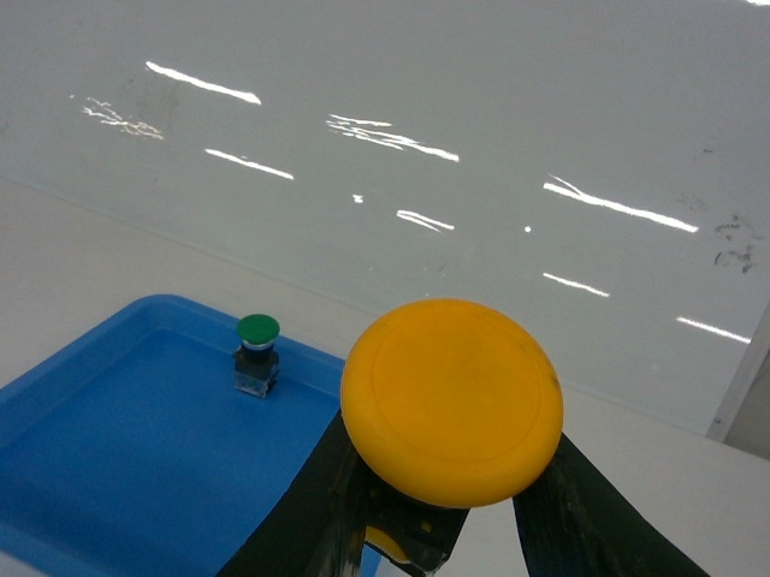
### teleop here, will the green button at (258, 329) fit between the pads at 2 inches open?
yep

